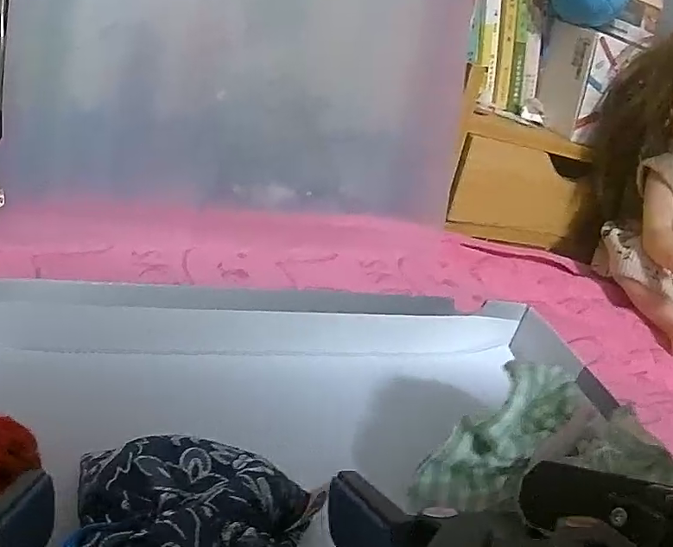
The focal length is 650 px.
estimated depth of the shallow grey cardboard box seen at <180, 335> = 259 mm
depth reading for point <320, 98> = 400 mm
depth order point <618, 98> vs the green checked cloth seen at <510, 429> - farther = point <618, 98>
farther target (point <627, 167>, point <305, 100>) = point <627, 167>
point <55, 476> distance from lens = 188 mm
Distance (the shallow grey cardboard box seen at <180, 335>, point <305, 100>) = 198 mm
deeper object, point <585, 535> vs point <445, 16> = point <445, 16>
